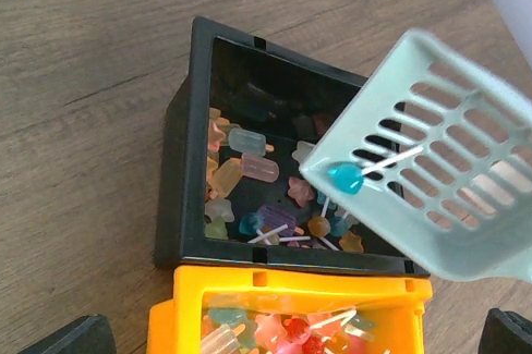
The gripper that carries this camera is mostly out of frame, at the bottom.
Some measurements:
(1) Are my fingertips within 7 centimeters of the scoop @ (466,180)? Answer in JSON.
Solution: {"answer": false}
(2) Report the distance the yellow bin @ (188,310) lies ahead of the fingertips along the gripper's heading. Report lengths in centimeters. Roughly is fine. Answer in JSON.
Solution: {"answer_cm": 5}
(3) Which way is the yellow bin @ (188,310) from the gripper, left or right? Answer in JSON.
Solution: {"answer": "left"}
